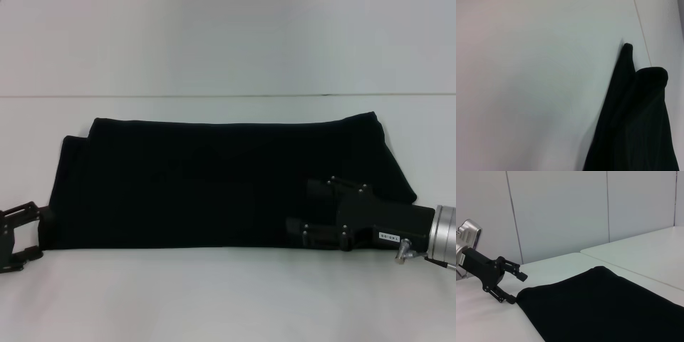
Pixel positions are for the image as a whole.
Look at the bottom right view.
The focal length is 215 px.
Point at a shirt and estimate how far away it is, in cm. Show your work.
Position in the image: (605, 306)
Edges: (517, 303), (675, 303)
Span in pixels = 675 − 517 = 158 px
Real span ≈ 32.2 cm
Depth = focal length × real span ÷ span in pixels = 215 × 32.2 ÷ 158 = 43.8 cm
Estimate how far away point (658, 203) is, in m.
1.039
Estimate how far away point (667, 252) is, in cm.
73.4
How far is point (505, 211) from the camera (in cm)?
75.9
